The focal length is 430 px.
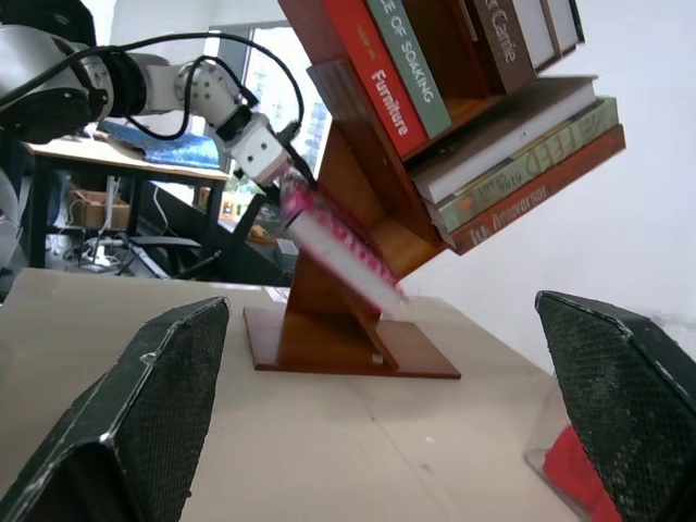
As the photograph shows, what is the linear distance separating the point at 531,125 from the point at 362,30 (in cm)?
20.6

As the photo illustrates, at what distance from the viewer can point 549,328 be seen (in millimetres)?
97

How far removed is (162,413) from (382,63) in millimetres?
431

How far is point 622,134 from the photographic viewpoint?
0.480 meters

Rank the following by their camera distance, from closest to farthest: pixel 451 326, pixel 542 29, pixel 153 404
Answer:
pixel 153 404 < pixel 542 29 < pixel 451 326

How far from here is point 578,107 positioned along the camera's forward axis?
1.526 feet

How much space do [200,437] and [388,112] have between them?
0.417 m

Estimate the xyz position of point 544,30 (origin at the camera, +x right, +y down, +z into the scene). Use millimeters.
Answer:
(213, -243, 445)

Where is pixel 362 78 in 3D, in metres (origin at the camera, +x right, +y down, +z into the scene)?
(0.021, -0.183, 0.429)

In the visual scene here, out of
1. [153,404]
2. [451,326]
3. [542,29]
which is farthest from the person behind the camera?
[451,326]

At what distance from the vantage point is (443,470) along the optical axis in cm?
40.7

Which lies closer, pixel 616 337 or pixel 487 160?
pixel 616 337

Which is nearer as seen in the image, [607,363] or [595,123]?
[607,363]

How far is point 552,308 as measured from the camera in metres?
0.094

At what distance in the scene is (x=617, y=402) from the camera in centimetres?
7.2

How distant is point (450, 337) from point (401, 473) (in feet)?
1.169

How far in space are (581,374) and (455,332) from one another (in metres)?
0.682

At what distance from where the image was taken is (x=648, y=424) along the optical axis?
0.065 meters

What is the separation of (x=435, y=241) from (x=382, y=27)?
0.776 feet

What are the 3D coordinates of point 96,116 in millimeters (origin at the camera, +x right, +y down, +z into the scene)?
(-219, -129, 378)

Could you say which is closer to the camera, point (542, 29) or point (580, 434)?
point (580, 434)

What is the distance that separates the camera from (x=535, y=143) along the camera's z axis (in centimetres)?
46.4

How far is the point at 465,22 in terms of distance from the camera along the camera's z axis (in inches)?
17.09
